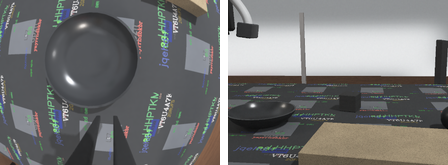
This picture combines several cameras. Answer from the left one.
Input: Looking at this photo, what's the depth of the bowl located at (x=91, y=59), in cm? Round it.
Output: 15 centimeters.
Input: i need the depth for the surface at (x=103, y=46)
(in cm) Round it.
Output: 15 centimeters.
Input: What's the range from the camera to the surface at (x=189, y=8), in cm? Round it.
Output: 13 centimeters.
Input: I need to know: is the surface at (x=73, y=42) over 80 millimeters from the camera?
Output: Yes.
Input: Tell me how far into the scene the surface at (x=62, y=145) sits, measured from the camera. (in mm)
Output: 176 millimeters.
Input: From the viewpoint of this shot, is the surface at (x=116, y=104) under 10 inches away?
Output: Yes.
